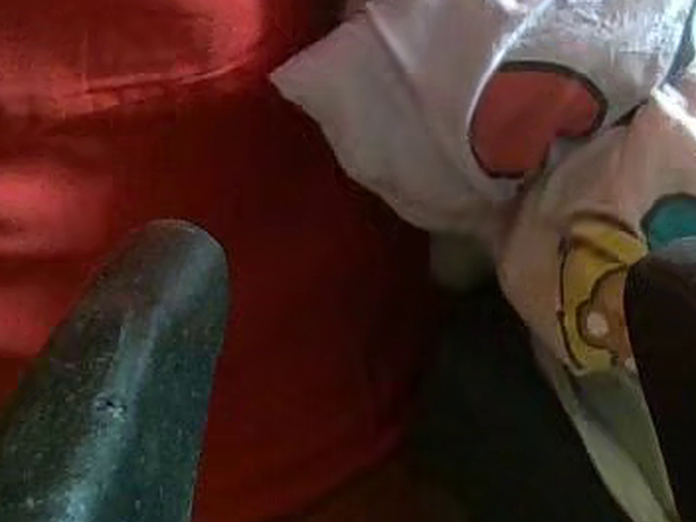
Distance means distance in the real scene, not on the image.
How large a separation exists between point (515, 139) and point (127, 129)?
0.536ft

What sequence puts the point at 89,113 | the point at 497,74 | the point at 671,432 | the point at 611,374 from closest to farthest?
the point at 671,432 < the point at 89,113 < the point at 497,74 < the point at 611,374

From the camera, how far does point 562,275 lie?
388 mm

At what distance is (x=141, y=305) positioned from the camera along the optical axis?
0.252ft

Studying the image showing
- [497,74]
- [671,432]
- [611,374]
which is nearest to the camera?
[671,432]

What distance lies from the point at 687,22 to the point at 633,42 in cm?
2.7

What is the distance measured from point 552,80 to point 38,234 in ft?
0.710

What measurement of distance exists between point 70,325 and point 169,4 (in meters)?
0.201

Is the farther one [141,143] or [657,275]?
[141,143]

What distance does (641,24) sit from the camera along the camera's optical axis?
0.329m

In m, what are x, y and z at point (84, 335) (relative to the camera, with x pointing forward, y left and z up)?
(0.072, 0.023, -0.007)

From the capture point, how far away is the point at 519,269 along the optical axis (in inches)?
16.29

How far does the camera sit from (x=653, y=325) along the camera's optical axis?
0.095 metres

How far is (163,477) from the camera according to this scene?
0.240 ft

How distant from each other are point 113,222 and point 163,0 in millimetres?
111

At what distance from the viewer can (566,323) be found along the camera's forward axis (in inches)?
15.44

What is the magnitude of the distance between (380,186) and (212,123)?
0.322 ft

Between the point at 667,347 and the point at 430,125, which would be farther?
the point at 430,125

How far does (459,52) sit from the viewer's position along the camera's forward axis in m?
0.328

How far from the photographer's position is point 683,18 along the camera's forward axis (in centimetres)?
33.1

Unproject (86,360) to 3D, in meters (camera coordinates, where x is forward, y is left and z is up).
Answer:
(0.068, 0.022, -0.008)

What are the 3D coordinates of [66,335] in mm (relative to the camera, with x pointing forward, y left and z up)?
(72, 25, -7)

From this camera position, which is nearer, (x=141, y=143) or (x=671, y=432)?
(x=671, y=432)
